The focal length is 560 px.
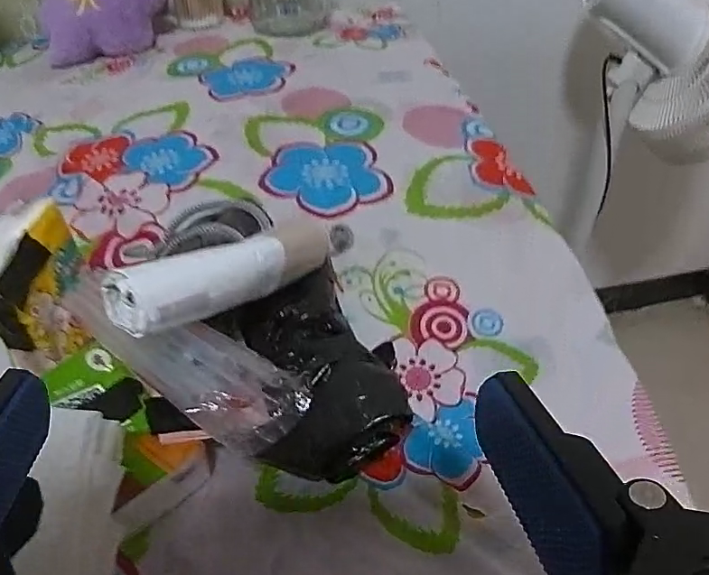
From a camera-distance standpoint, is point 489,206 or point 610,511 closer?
point 610,511

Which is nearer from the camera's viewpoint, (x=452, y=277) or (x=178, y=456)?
(x=178, y=456)

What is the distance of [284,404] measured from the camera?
174 millimetres

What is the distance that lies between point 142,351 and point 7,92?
17.85 inches

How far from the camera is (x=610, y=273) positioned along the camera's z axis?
1.128 m

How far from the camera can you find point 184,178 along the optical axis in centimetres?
33.5

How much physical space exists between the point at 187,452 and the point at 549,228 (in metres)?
0.225

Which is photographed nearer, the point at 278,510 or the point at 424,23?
the point at 278,510

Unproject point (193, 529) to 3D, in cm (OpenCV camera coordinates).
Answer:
(-5.4, 8.8, 17.9)

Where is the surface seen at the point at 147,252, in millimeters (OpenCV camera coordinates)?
(-111, -18, 285)

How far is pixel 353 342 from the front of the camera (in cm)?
20.6

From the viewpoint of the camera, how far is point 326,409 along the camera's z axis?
7.10 inches

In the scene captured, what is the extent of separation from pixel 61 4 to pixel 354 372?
51.2 cm

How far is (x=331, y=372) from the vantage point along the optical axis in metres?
0.189

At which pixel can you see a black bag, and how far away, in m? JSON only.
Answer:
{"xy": [330, 381], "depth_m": 0.186}

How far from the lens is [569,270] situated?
27.8 cm

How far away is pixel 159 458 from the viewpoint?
0.178 meters

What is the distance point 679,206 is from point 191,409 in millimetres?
1142
